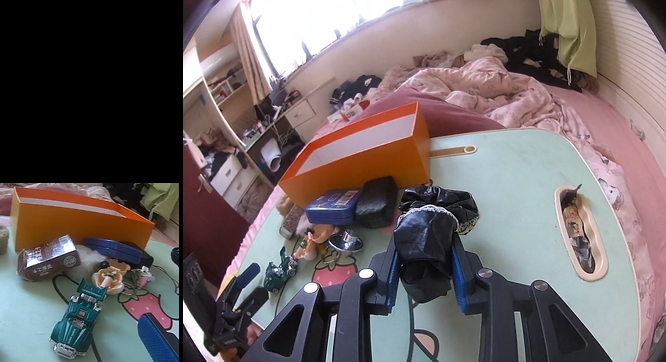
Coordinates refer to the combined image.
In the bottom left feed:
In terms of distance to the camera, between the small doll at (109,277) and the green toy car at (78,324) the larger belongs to the small doll.
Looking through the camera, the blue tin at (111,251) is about 201 millimetres away.
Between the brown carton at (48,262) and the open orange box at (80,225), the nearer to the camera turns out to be the brown carton.
